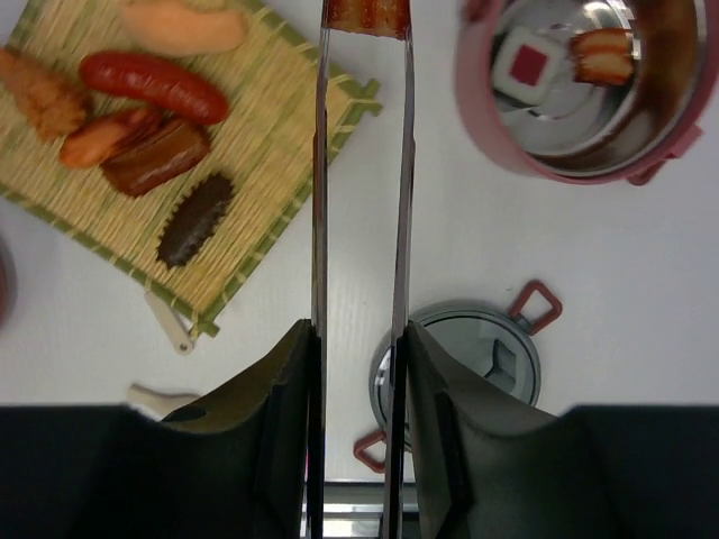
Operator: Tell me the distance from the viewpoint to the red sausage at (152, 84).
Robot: 27.1 cm
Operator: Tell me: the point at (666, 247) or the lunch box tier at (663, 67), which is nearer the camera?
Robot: the lunch box tier at (663, 67)
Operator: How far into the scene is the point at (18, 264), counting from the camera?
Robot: 32.9 cm
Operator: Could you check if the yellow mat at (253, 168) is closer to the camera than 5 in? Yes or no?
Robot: no
